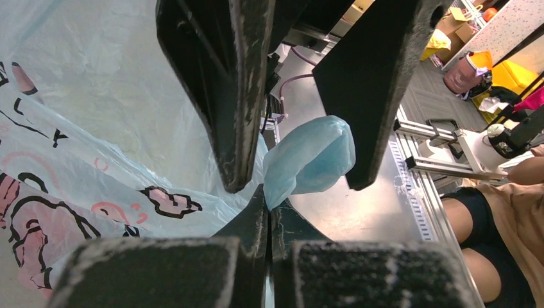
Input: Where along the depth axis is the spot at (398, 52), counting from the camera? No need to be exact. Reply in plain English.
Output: In camera coordinates, the spot at (398, 52) has a depth of 5 in.
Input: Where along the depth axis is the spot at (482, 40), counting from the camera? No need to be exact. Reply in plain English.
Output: In camera coordinates, the spot at (482, 40) has a depth of 116 in.
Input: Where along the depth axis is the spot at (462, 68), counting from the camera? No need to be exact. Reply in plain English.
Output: In camera coordinates, the spot at (462, 68) has a depth of 116 in.
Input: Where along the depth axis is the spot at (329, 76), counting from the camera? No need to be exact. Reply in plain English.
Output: In camera coordinates, the spot at (329, 76) has a depth of 6 in.
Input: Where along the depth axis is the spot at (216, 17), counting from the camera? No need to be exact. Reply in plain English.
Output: In camera coordinates, the spot at (216, 17) has a depth of 4 in.
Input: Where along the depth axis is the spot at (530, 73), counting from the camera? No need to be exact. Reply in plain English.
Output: In camera coordinates, the spot at (530, 73) has a depth of 121 in.
